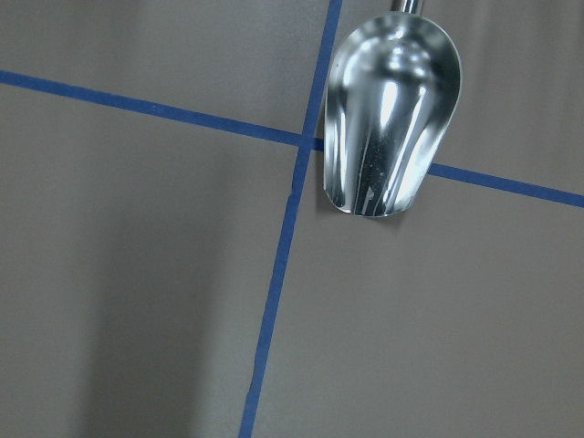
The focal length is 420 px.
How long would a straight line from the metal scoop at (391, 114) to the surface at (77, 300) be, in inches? 10.9in
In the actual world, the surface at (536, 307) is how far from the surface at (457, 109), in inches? 6.9in
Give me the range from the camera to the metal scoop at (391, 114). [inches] 12.1in
